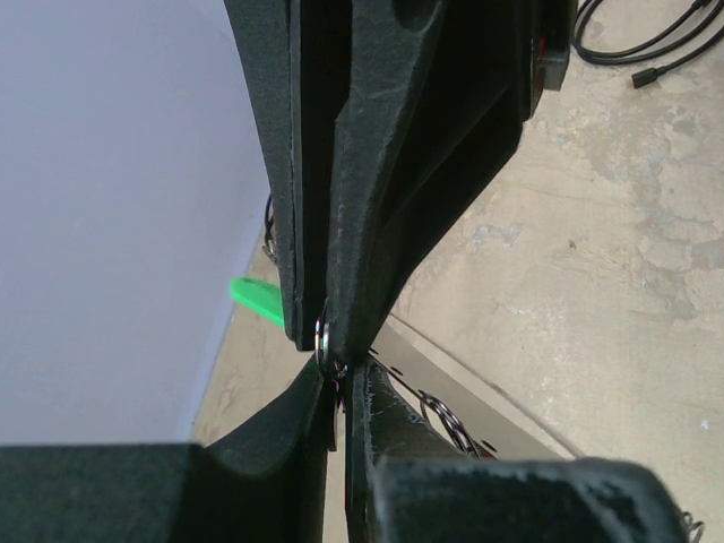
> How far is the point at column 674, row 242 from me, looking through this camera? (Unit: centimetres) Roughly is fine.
Maybe 37 centimetres.
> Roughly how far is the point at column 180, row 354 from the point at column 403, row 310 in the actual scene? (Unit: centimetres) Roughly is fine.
It's about 38 centimetres.
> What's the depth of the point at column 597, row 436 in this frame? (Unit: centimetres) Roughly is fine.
The point at column 597, row 436 sits about 34 centimetres away.
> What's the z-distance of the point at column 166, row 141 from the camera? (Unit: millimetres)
I'd say 749 millimetres.
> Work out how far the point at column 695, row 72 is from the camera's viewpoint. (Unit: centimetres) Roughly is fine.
It's roughly 42 centimetres from the lens.
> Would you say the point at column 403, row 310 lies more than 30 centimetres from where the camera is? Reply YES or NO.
YES
